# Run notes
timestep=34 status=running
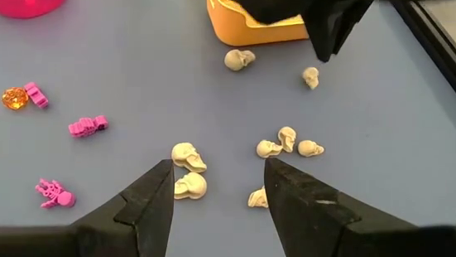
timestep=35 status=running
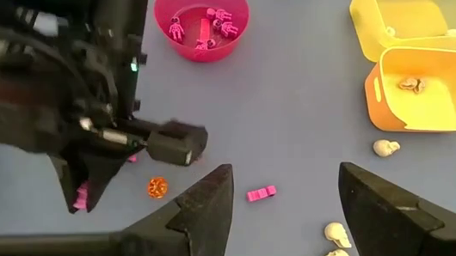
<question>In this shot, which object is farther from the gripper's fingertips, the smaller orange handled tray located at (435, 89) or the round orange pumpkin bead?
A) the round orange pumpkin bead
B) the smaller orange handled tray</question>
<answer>B</answer>
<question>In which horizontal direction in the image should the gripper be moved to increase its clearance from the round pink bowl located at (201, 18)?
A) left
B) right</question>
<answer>B</answer>
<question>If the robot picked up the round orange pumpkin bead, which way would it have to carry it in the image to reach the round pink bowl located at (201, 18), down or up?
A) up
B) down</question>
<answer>A</answer>
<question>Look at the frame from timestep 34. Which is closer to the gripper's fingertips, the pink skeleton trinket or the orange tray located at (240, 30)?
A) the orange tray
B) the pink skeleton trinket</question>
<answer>B</answer>
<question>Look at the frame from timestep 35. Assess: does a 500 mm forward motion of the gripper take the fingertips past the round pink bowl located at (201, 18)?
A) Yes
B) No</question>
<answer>A</answer>
